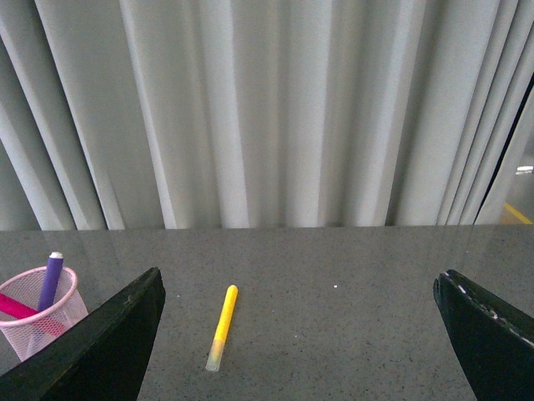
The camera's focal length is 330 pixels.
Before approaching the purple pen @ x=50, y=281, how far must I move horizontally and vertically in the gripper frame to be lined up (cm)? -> Move 27.0 cm left and 21.0 cm down.
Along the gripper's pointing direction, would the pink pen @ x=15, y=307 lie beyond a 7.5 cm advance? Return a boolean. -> true
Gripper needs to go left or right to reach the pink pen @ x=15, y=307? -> Hmm, left.
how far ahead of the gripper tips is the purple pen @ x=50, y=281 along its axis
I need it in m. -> About 0.220 m, forward only.
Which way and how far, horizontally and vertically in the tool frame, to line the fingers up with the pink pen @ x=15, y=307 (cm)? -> It's 28.5 cm left and 20.8 cm down in the gripper's frame.
